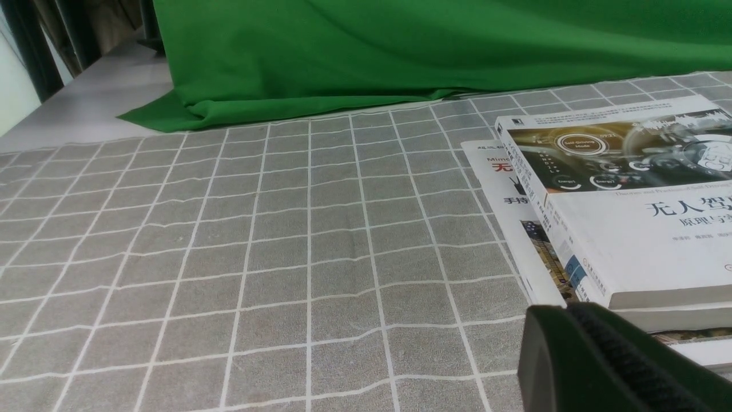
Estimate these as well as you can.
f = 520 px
For this image, determine the depth of pixel (28,396). roughly 29.4 centimetres
Please tell me the depth of pixel (165,179) as seen from the camera. roughly 48.9 centimetres
Estimate the distance from the camera to pixel (416,165). roughly 46.1 centimetres
Find the distance between pixel (287,270) and the camera. roughly 36.0 centimetres
How far into the scene is pixel (406,59), counting from the camera? roughly 58.0 centimetres
Find the depth of pixel (52,302). roughly 36.0 centimetres
Say the depth of pixel (36,98). roughly 76.0 centimetres
